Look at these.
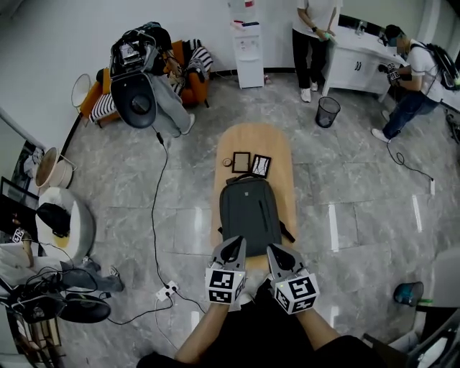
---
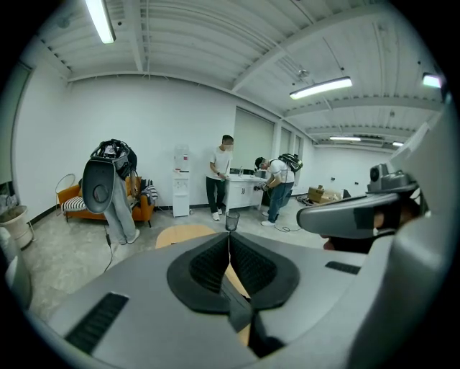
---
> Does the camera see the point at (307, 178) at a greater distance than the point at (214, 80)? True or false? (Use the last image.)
true
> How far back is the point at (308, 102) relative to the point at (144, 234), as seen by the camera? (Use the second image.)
approx. 0.76 metres
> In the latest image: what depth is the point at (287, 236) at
approx. 1.47 metres
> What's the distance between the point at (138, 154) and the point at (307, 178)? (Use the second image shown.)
approx. 5.74 metres
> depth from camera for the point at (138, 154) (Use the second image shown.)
approx. 1.48 metres
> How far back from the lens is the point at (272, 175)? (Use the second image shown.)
approx. 1.73 metres
